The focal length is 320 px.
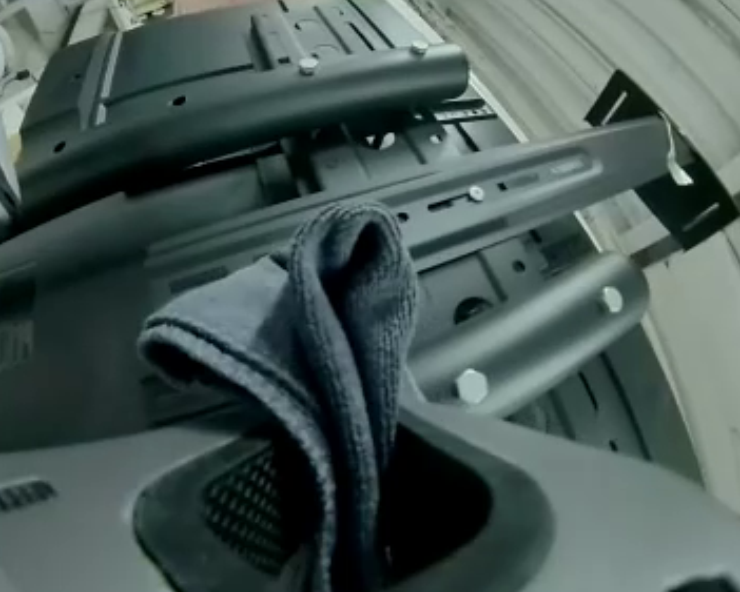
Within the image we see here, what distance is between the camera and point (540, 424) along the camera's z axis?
17.9 centimetres

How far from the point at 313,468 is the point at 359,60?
24.5 cm

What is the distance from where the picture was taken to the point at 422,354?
14.8cm

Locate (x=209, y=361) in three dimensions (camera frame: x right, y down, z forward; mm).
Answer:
(-43, 19, 82)

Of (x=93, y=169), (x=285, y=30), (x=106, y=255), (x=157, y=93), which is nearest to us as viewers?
(x=93, y=169)

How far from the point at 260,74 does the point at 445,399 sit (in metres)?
0.226

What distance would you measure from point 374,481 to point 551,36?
2.120 metres

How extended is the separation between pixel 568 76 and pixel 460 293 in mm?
1906

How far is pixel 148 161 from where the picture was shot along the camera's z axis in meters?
0.169

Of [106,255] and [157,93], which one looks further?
[157,93]

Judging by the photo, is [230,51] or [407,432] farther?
[230,51]

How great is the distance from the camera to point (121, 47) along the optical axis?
352 millimetres

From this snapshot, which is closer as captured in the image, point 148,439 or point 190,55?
point 148,439

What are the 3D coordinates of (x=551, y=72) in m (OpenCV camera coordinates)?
(1.055, -1.212, 1.408)

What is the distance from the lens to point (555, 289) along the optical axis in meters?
0.165

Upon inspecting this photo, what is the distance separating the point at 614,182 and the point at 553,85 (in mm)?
1803

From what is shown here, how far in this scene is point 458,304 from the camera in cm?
19.8

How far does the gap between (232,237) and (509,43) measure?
2.250m

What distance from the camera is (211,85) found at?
0.563 ft

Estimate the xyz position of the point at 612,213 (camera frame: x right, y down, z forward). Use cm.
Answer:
(128.9, -39.0, 144.1)

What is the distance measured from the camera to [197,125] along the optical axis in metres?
0.168

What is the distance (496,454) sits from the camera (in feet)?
0.238

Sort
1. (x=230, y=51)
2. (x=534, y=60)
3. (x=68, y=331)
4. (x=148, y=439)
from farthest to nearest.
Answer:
(x=534, y=60)
(x=230, y=51)
(x=68, y=331)
(x=148, y=439)
